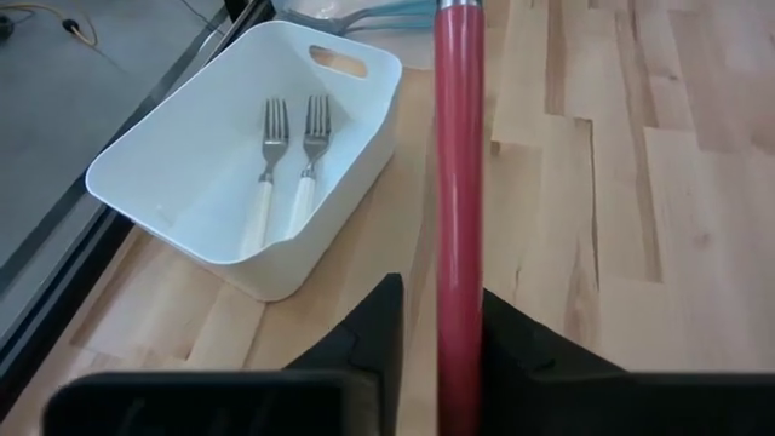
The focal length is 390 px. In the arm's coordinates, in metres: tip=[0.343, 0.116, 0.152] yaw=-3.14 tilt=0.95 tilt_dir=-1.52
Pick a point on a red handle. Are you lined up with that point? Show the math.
Red handle: at (458, 30)
Going straight down, the gripper lands at: (427, 289)
Error right in the picture ≈ 0.006 m
Error up in the picture ≈ 0.019 m
Picture right, in the arm's axes = (cos(yaw), sin(yaw)) = (cos(-3.14), sin(-3.14)) = (-1.000, -0.002)
Picture up, in the arm's axes = (-sin(yaw), cos(yaw)) = (0.002, -1.000)
Move = error right × picture right + error up × picture up = 0.006 × (-1.000, -0.002) + 0.019 × (0.002, -1.000) = (-0.006, -0.019) m
New position = tip + move = (0.343, 0.116) + (-0.006, -0.019) = (0.337, 0.097) m
Length of the move = √((-0.006)² + (-0.019)²) = 0.01992 m
Lined up (within 0.02 m)? 0.01992 < 0.02, so yes
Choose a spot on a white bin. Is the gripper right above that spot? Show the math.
White bin: at (173, 176)
Going straight down, the gripper lands at: (427, 289)
Error right in the picture ≈ -0.185 m
Error up in the picture ≈ 0.150 m
Picture right, in the arm's axes = (cos(yaw), sin(yaw)) = (cos(-3.14), sin(-3.14)) = (-1.000, -0.002)
Picture up, in the arm's axes = (-sin(yaw), cos(yaw)) = (0.002, -1.000)
Move = error right × picture right + error up × picture up = -0.185 × (-1.000, -0.002) + 0.150 × (0.002, -1.000) = (0.185, -0.150) m
New position = tip + move = (0.343, 0.116) + (0.185, -0.150) = (0.528, -0.034) m
Length of the move = √(0.185² + (-0.150)²) = 0.238 m
Lined up (within 0.02 m)? 0.238 ≥ 0.02, so no
